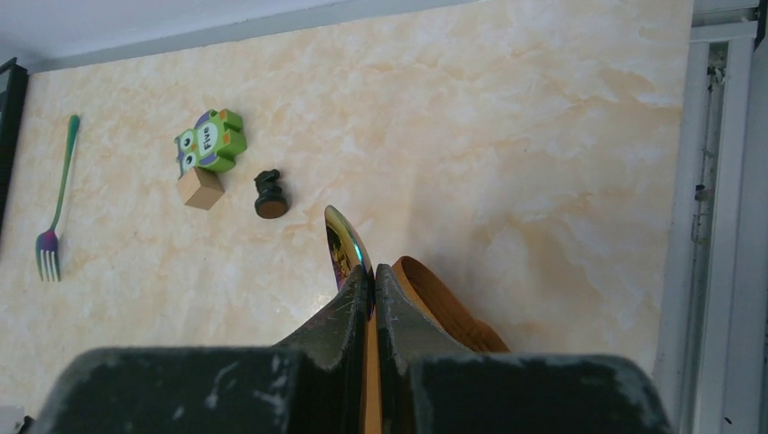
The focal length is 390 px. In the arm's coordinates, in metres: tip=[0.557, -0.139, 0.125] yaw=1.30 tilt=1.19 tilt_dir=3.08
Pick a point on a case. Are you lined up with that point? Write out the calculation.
Case: at (435, 299)
Going straight down, the gripper lands at: (444, 291)
Offset right in the image ~ -0.003 m
Offset up in the image ~ -0.005 m
Image right, in the arm's axes = (cos(yaw), sin(yaw)) = (cos(1.30), sin(1.30)) = (0.267, 0.964)
Image up, in the arm's axes = (-sin(yaw), cos(yaw)) = (-0.964, 0.267)
Move = offset right * image right + offset up * image up = -0.003 * (0.267, 0.964) + (-0.005) * (-0.964, 0.267) = (0.004, -0.004) m
New position = tip + move = (0.557, -0.139) + (0.004, -0.004) = (0.561, -0.143) m
Distance to move = sqrt(0.004**2 + (-0.004)**2) = 0.006 m
Lined up (within 0.02 m)? 0.006 < 0.02, so yes
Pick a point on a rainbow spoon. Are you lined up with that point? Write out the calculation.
Rainbow spoon: at (342, 242)
Going straight down, the gripper lands at: (444, 291)
Offset right in the image ~ -0.010 m
Offset up in the image ~ 0.012 m
Image right, in the arm's axes = (cos(yaw), sin(yaw)) = (cos(1.30), sin(1.30)) = (0.267, 0.964)
Image up, in the arm's axes = (-sin(yaw), cos(yaw)) = (-0.964, 0.267)
Move = offset right * image right + offset up * image up = -0.010 * (0.267, 0.964) + 0.012 * (-0.964, 0.267) = (-0.014, -0.006) m
New position = tip + move = (0.557, -0.139) + (-0.014, -0.006) = (0.543, -0.145) m
Distance to move = sqrt((-0.014)**2 + (-0.006)**2) = 0.015 m
Lined up (within 0.02 m)? 0.015 < 0.02, so yes
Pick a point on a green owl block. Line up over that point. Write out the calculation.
Green owl block: at (210, 141)
Going straight down, the gripper lands at: (444, 291)
Offset right in the image ~ -0.205 m
Offset up in the image ~ 0.135 m
Image right, in the arm's axes = (cos(yaw), sin(yaw)) = (cos(1.30), sin(1.30)) = (0.267, 0.964)
Image up, in the arm's axes = (-sin(yaw), cos(yaw)) = (-0.964, 0.267)
Move = offset right * image right + offset up * image up = -0.205 * (0.267, 0.964) + 0.135 * (-0.964, 0.267) = (-0.185, -0.162) m
New position = tip + move = (0.557, -0.139) + (-0.185, -0.162) = (0.372, -0.301) m
Distance to move = sqrt((-0.185)**2 + (-0.162)**2) = 0.246 m
Lined up before moving (within 0.02 m)? 0.246 >= 0.02, so no
